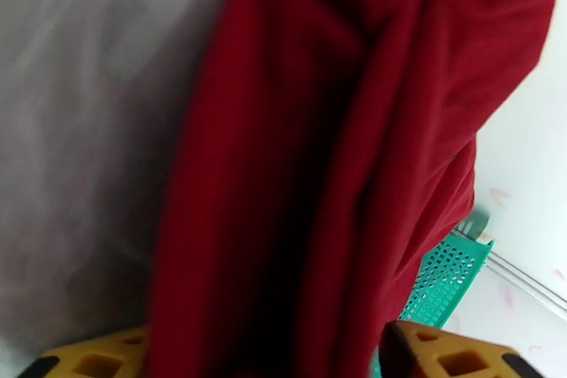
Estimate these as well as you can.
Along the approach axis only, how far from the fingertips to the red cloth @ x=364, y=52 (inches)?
0.5 in in the pointing direction.
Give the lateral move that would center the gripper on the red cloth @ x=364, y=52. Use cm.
It comes to 1.4 cm right.
